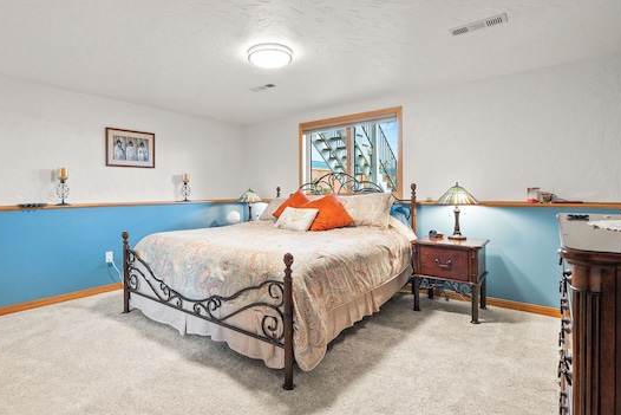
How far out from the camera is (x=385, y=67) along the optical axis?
3.17 meters

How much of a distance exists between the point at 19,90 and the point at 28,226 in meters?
1.36

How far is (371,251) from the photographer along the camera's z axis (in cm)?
282

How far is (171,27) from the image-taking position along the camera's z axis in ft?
7.49

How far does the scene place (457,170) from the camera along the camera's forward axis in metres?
3.75

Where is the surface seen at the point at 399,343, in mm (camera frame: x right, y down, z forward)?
(639, 982, 2600)

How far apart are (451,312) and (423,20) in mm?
2467

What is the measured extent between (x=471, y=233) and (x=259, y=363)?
8.37ft

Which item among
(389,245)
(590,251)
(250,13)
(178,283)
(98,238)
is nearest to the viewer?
(590,251)

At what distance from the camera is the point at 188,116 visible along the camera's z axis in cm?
479

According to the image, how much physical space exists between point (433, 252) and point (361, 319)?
914mm

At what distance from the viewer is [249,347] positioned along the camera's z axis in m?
2.23

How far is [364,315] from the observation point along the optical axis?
2764mm

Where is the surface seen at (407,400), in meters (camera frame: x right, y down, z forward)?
(0.51, 1.02, 1.92)

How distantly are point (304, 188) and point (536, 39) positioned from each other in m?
3.05

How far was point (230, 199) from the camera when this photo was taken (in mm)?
5445

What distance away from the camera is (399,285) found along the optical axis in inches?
134

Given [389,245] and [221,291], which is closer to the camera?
[221,291]

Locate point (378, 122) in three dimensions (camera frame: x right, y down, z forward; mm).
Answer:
(826, -1056, 4281)

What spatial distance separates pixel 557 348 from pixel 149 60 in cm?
386

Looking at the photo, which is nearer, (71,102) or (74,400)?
(74,400)

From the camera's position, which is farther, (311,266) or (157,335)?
(157,335)

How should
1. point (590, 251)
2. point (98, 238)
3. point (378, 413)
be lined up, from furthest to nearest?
point (98, 238)
point (378, 413)
point (590, 251)
